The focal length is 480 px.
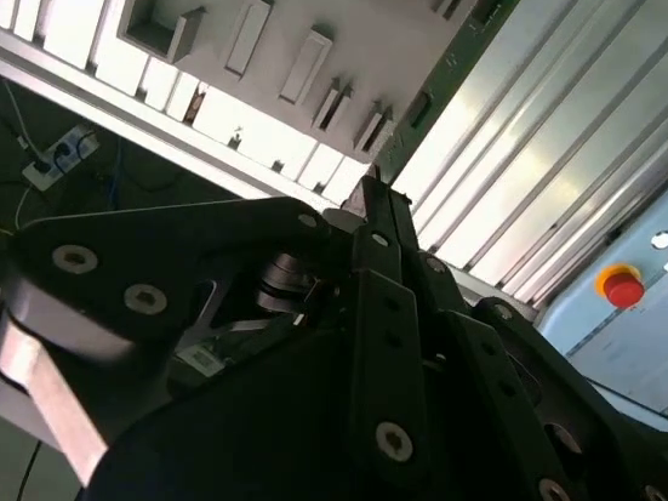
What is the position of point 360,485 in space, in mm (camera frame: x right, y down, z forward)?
(3, 30, 63)

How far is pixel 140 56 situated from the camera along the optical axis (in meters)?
0.355

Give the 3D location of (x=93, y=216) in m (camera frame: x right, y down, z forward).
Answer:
(-0.042, -0.006, 0.085)

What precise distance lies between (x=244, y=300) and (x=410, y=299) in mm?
38

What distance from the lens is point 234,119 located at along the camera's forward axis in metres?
0.381

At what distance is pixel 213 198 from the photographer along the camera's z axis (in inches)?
53.02

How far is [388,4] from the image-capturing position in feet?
1.054

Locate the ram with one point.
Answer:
(458, 52)

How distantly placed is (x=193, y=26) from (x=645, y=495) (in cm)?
33.9

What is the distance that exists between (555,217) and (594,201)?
0.034 metres

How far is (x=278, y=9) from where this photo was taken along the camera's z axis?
12.85 inches

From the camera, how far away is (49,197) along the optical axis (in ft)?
4.474

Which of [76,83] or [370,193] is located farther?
[76,83]

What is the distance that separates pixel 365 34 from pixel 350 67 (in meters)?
0.025

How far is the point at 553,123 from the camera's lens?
36.8 centimetres

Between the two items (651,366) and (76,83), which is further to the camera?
(651,366)

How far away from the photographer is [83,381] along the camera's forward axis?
0.233 feet

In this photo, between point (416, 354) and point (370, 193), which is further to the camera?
point (370, 193)
